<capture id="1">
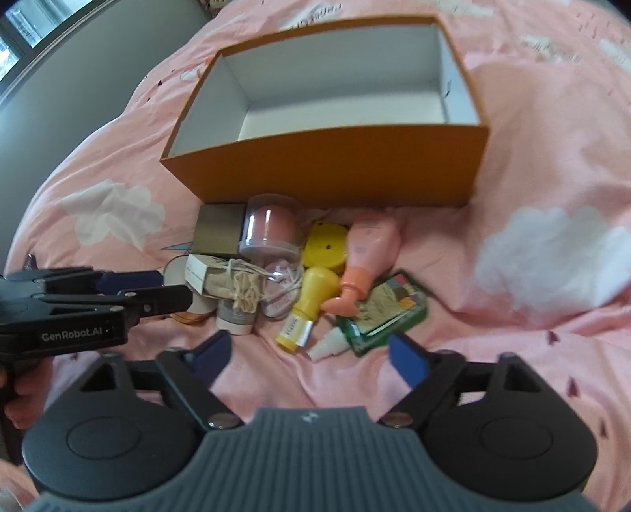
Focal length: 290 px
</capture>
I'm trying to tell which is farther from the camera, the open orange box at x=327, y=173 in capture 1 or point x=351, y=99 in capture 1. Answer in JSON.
{"result": "point x=351, y=99 in capture 1"}
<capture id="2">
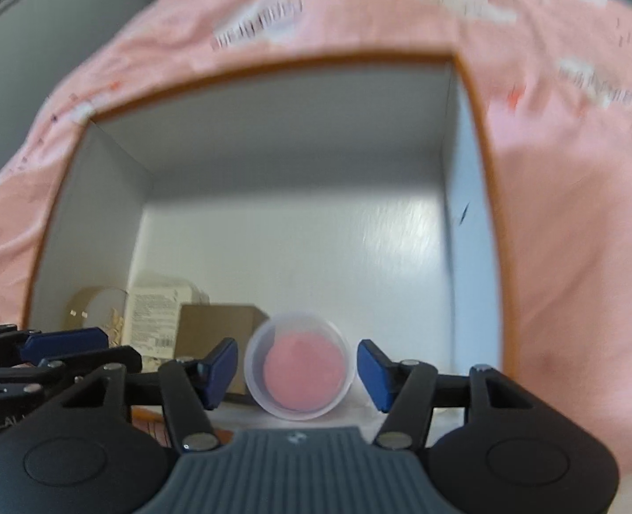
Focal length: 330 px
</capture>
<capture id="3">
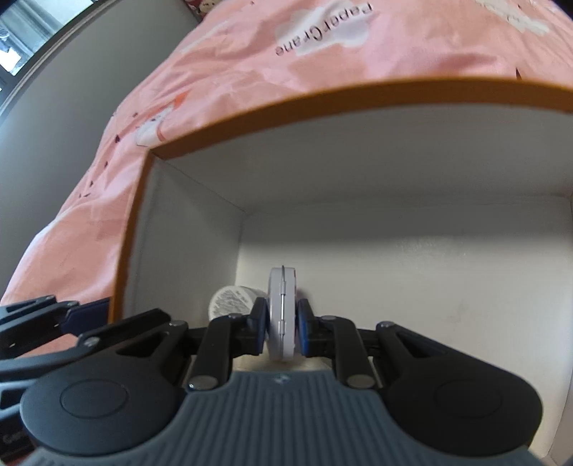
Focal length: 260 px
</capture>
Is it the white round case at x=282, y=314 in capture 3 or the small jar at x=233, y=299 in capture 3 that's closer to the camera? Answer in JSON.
{"result": "white round case"}
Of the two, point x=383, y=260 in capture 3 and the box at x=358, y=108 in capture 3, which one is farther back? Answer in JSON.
{"result": "point x=383, y=260 in capture 3"}
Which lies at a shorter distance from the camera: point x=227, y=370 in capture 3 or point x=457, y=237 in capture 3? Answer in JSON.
{"result": "point x=227, y=370 in capture 3"}
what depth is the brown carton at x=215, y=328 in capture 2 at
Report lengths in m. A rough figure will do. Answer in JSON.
{"result_m": 0.21}
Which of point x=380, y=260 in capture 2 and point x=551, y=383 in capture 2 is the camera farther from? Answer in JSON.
{"result": "point x=380, y=260 in capture 2"}
